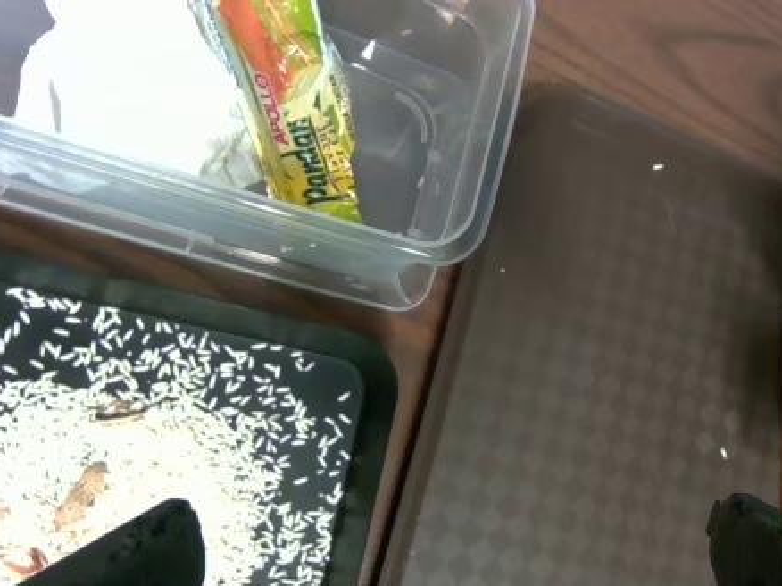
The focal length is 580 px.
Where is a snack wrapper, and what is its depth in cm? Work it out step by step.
Position in the image: (263, 33)
Endpoints: (248, 123), (345, 81)
Size in pixels = √((345 - 248)² + (123 - 81)²) = 106 px
Physical size ≈ 4.9 cm
Distance = focal length × physical size / size in pixels = 580 × 4.9 / 106 = 26.8 cm
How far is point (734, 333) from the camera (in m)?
0.37
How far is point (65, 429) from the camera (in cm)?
25.7
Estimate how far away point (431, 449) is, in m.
0.30
